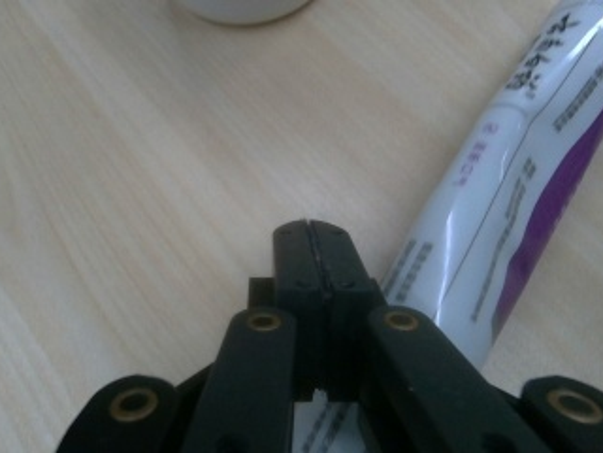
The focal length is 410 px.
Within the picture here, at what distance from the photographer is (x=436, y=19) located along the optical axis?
0.513 feet

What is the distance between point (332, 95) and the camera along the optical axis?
14.6 centimetres

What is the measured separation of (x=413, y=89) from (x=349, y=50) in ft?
0.092

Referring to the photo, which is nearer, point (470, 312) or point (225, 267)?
point (470, 312)

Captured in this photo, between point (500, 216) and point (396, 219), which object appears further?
point (396, 219)

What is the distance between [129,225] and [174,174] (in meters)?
0.022

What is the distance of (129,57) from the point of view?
0.495ft

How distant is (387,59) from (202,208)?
0.085m

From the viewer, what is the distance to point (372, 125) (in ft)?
0.465

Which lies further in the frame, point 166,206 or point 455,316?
point 166,206

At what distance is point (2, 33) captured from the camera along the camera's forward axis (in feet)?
0.512

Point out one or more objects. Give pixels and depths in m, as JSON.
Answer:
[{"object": "toothpaste tube", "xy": [521, 178], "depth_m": 0.106}]

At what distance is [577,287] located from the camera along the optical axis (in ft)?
0.407

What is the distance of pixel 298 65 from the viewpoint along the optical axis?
15.0cm

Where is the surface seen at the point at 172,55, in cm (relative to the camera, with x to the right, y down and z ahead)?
(-4.9, -6.5, 15.1)

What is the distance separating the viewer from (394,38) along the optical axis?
154 millimetres

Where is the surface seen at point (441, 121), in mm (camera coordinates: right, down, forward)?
(47, -35, 142)

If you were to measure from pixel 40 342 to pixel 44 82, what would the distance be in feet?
0.320
